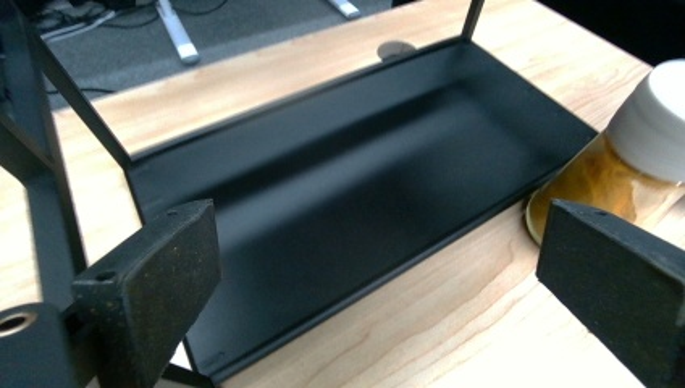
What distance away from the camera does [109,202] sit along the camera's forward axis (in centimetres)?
28.3

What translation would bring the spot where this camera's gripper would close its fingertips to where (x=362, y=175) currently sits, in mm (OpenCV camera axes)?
(7, -23, 178)

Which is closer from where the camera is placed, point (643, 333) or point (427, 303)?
point (643, 333)

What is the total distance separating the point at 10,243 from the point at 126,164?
98 mm

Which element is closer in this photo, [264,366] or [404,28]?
[264,366]

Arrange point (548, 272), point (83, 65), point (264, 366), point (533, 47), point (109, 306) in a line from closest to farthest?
point (109, 306), point (548, 272), point (264, 366), point (533, 47), point (83, 65)

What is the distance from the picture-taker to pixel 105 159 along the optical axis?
1.008 feet

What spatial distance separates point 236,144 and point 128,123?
0.373ft

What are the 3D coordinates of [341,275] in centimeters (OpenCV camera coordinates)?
(-0.1, 5.6, 24.2)

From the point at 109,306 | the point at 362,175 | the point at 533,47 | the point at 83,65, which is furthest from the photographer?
the point at 83,65

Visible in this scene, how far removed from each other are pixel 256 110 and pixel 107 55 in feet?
5.43

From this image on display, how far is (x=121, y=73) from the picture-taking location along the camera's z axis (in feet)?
4.88

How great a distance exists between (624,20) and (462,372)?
958 millimetres

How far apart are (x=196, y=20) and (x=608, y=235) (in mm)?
1997

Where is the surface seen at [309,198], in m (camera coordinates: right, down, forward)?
(-0.026, 0.003, 0.277)

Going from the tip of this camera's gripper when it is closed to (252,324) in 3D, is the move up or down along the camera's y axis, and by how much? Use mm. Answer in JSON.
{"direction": "down", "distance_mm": 75}

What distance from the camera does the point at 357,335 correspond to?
239 millimetres

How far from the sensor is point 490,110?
343 millimetres

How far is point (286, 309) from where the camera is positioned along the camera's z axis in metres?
0.23

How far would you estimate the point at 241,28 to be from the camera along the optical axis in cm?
167.4

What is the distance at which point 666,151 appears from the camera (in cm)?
16.8

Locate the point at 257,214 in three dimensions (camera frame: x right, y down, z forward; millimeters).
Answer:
(-65, 15, 267)

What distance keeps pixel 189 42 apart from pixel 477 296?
5.529 ft

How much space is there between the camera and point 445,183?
0.950ft

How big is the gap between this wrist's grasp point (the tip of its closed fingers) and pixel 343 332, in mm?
152

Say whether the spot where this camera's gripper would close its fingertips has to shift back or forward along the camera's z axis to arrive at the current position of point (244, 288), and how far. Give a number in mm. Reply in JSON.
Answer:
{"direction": "forward", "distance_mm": 122}

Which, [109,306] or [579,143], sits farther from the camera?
[579,143]
